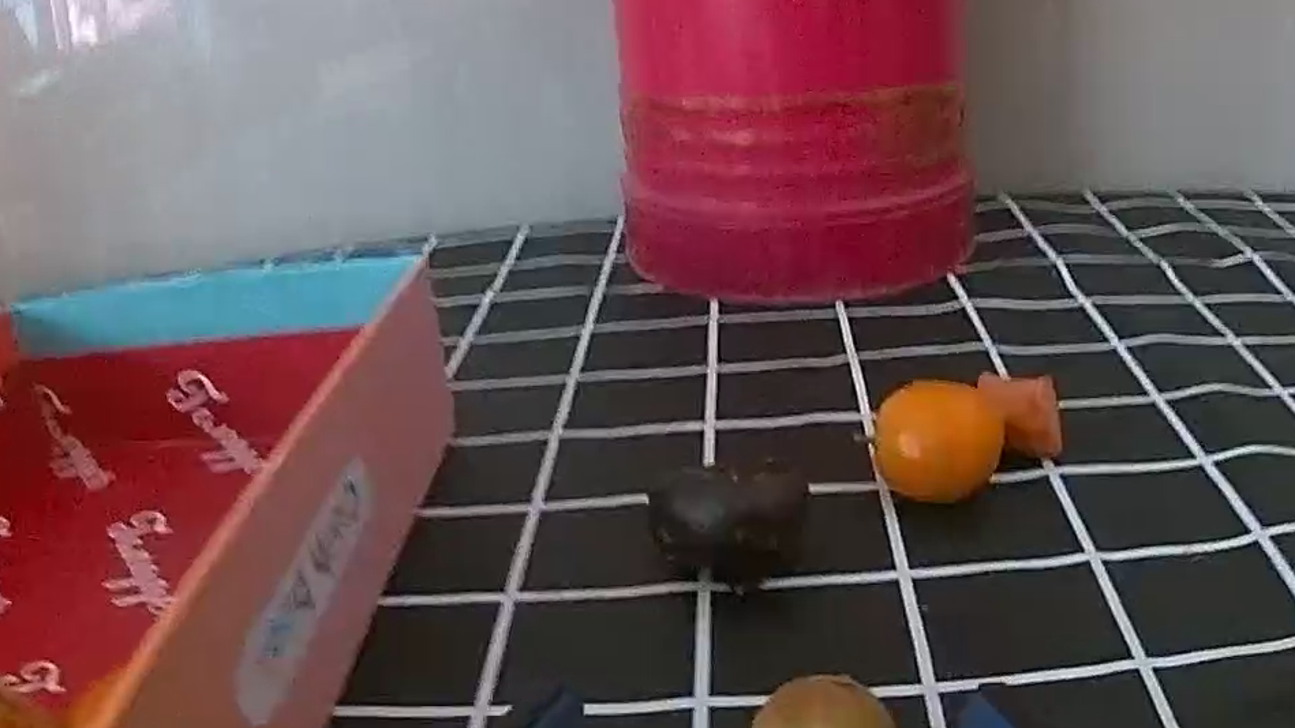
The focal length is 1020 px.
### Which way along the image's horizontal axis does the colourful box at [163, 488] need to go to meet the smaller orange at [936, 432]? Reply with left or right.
Right

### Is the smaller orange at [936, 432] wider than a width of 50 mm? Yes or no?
No

